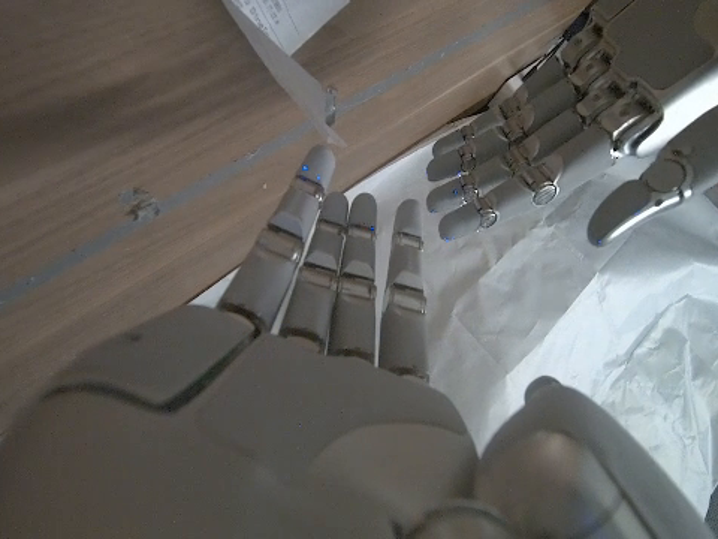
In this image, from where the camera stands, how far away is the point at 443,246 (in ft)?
1.728

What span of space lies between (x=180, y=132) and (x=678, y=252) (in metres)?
0.769

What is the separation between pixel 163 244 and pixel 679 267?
0.781m

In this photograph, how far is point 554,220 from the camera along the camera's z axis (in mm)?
550

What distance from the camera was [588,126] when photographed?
0.177 m

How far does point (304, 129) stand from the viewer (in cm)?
29.0

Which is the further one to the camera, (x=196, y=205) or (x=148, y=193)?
(x=196, y=205)

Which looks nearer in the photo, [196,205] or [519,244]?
[196,205]

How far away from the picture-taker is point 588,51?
187 mm

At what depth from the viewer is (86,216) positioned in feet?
0.682

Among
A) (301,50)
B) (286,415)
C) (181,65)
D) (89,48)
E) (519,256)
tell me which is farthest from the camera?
(519,256)

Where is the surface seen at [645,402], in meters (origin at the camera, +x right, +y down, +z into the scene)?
(0.499, 0.213, 0.544)

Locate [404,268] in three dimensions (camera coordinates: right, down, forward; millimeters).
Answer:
(16, 0, 114)

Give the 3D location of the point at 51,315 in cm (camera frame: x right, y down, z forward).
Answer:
(-22.9, 3.2, 26.5)

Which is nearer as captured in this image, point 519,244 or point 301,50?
point 301,50

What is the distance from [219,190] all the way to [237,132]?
6.1 cm

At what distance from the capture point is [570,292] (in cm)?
50.1

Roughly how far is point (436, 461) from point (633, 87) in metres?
0.199

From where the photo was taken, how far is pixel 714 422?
552 mm

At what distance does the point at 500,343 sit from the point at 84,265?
1.542 feet

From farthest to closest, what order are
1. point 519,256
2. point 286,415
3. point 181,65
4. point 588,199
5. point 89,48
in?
point 588,199 > point 519,256 > point 181,65 > point 89,48 > point 286,415

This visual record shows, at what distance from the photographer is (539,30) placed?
51.7 centimetres

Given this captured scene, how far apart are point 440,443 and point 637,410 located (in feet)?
2.280
